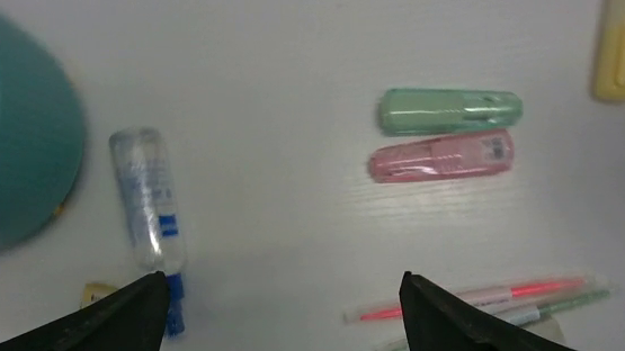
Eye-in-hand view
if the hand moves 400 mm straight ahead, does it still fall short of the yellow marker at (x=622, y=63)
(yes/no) no
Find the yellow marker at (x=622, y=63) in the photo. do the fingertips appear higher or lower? lower
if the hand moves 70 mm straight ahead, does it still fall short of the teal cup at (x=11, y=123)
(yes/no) yes
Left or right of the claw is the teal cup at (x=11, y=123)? left
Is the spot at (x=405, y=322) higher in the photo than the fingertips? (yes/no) no
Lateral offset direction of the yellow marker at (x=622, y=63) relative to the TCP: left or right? right
